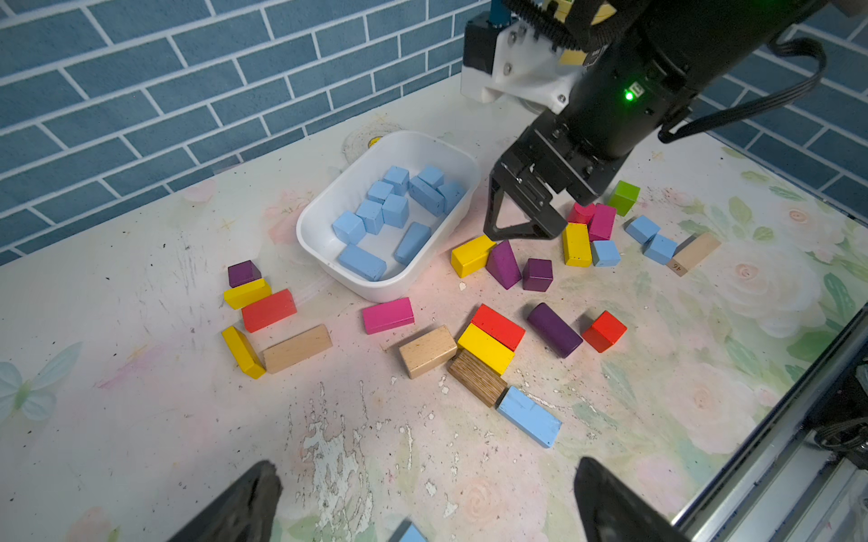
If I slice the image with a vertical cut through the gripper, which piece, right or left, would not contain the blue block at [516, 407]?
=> Left.
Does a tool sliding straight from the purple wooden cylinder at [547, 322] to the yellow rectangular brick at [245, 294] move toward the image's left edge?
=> Yes.
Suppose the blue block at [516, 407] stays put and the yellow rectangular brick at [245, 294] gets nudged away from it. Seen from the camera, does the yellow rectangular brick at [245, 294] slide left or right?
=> Left.
